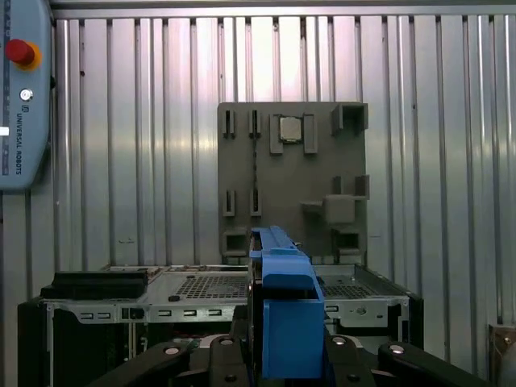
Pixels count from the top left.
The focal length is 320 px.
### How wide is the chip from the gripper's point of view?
2.9 centimeters

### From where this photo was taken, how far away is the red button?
39.6 centimeters

